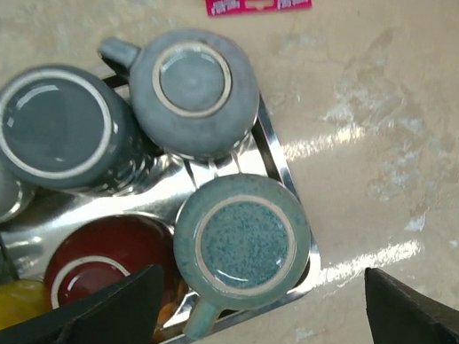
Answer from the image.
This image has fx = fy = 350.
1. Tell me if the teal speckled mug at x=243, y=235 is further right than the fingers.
no
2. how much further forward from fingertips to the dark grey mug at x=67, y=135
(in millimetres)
about 109 millimetres
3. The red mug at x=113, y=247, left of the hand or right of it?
left
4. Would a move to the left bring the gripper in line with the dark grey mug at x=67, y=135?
yes
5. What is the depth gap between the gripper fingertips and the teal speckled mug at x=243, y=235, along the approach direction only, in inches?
about 3 inches
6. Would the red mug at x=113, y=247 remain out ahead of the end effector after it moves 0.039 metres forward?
yes
